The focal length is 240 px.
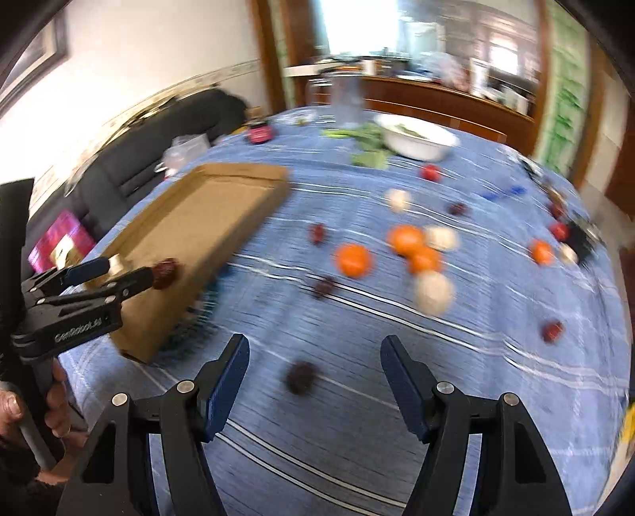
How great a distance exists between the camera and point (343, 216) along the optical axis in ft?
0.958

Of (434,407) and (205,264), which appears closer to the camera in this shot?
(434,407)

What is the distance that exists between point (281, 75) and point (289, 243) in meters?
1.563

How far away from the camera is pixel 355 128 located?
454mm

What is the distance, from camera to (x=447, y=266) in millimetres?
230

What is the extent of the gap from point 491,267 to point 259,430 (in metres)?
0.281

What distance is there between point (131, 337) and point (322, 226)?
0.256 metres

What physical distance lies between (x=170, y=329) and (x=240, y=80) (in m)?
1.740

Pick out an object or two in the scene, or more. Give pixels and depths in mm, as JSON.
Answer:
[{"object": "dark red fruit", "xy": [166, 273], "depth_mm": 239}, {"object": "tray", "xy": [222, 206], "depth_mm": 339}, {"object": "small dark fruit", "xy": [302, 377], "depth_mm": 179}]

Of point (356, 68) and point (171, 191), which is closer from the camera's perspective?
point (171, 191)

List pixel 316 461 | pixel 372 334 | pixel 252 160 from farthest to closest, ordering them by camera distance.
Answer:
pixel 252 160 > pixel 372 334 > pixel 316 461

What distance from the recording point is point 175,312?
211 mm

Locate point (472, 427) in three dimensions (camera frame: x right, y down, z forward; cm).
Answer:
(5.4, 5.2, 5.7)

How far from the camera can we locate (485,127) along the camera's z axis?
24.33 inches

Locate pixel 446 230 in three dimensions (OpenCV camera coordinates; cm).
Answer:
(14.3, -4.6, 23.2)

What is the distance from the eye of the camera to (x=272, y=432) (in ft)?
0.501

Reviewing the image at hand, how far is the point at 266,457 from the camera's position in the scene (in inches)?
5.49

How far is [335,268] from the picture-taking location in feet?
0.803
